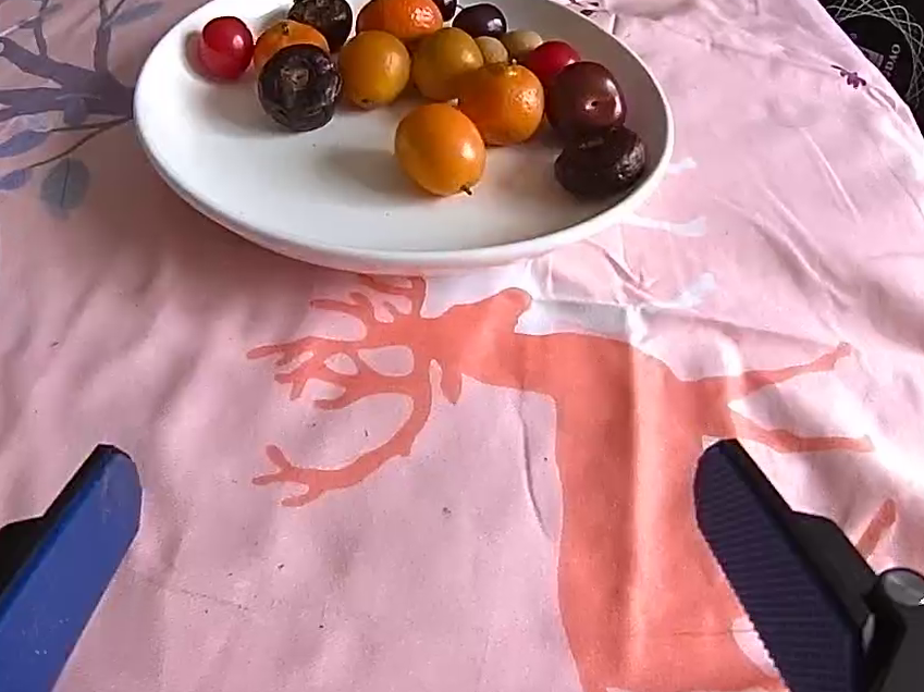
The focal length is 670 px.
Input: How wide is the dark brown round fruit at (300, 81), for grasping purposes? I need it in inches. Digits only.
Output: 1.5
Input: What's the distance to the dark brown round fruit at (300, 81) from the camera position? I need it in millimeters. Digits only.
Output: 298
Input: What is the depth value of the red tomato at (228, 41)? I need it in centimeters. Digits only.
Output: 31.9
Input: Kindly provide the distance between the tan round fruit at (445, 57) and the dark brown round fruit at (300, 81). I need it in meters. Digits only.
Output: 0.072
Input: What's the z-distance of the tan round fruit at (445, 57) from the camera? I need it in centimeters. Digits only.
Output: 31.7
